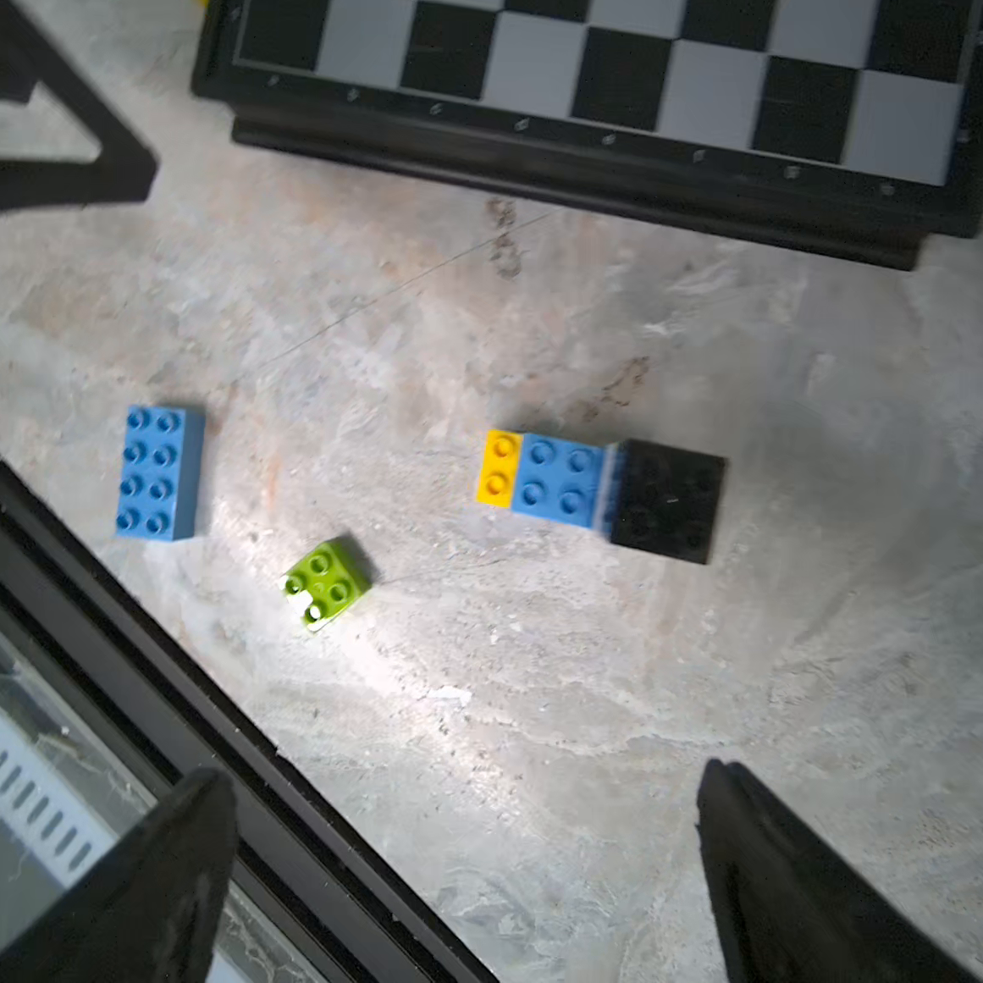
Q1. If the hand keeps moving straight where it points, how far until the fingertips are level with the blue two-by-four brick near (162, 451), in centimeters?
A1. 20.0 cm.

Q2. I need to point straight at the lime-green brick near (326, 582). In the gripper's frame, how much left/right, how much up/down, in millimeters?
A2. Aligning the claw with the lime-green brick near (326, 582) in the tool frame takes 68 mm to the left and 90 mm down.

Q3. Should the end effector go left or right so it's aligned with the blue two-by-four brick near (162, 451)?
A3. The answer is left.

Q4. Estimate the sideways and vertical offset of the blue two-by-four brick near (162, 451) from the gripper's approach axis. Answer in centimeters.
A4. Move 15.3 cm to the left and 3.5 cm down.

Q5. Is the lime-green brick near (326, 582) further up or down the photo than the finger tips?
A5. The lime-green brick near (326, 582) is further up in the photo.

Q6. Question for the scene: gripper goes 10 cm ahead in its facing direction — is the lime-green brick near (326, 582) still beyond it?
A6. yes

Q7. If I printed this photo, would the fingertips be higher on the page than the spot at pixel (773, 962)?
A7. Yes.

